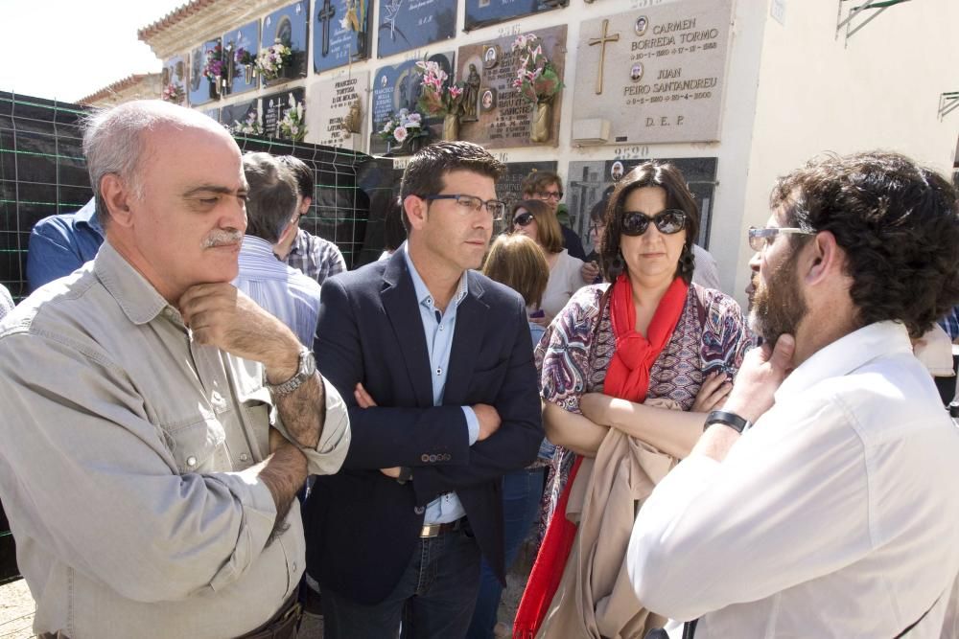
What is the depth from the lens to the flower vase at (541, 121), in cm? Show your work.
Edge pixels: (545, 98), (539, 143)
Real size across the view ≈ 42.8 cm
Size in the image = √((545 − 539)² + (143 − 98)²) = 45 px
Focal length ≈ 590 px
Distance = focal length × real size / size in the image = 590 × 42.8 / 45 = 561.2 cm
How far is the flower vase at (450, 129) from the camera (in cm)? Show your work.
Edge pixels: (451, 113), (450, 141)
Real size across the view ≈ 29.1 cm
Size in the image = √((451 − 450)² + (141 − 113)²) = 28 px
Distance = focal length × real size / size in the image = 590 × 29.1 / 28 = 613.2 cm
